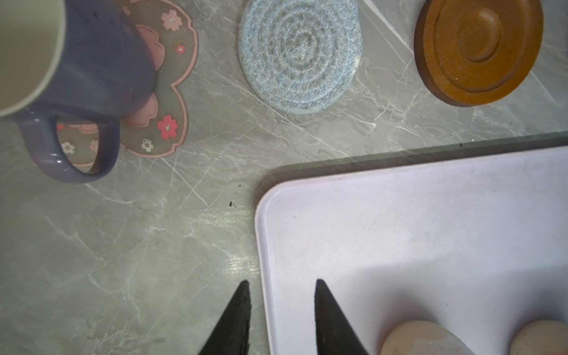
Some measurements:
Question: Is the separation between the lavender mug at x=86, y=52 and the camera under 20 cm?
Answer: yes

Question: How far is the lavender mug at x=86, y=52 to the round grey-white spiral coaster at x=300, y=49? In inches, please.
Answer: 5.5 in

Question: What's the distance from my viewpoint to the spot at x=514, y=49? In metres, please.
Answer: 0.184 m

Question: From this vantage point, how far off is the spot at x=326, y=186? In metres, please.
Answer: 0.197 m

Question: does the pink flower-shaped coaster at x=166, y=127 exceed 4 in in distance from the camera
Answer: yes

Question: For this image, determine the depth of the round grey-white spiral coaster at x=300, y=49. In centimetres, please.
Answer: 17.5 cm

